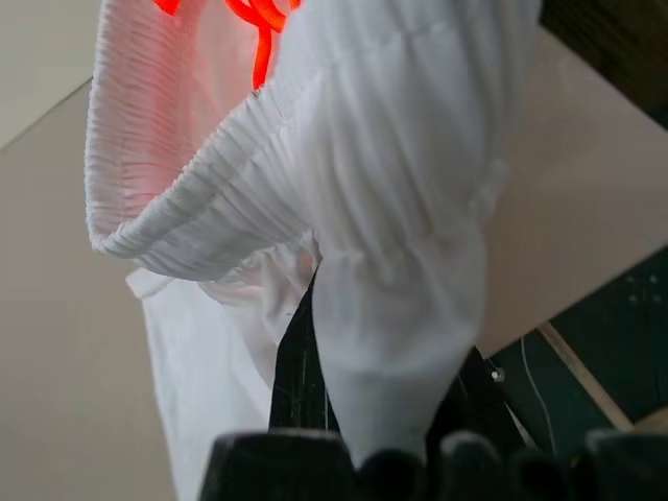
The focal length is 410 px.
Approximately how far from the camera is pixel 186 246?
0.316 feet

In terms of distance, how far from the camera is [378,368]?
6.9 cm

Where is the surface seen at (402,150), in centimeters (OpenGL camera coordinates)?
(1.4, 1.8, -7.6)

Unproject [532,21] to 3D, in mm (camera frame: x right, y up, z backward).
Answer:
(39, 43, -77)

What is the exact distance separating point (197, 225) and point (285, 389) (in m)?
0.041

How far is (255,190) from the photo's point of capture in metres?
0.078

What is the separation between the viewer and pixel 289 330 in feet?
0.255

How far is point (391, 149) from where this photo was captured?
7.6 cm

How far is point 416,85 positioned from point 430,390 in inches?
2.11

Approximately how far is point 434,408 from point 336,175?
0.046 metres

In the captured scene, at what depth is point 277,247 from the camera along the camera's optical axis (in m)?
0.103

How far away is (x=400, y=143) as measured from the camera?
76 mm

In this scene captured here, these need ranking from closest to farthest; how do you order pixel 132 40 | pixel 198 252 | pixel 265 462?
1. pixel 265 462
2. pixel 198 252
3. pixel 132 40

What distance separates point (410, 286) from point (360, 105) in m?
0.035

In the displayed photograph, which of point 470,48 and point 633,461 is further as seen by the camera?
point 470,48

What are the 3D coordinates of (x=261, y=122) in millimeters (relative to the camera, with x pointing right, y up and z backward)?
(-13, 25, -79)

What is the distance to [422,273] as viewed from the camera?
76 mm

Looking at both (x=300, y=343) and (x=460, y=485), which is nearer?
(x=460, y=485)

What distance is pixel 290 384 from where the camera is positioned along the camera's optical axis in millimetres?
69

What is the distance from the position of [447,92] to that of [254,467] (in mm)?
66

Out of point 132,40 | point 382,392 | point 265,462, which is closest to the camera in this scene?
point 265,462

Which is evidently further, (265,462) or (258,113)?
(258,113)
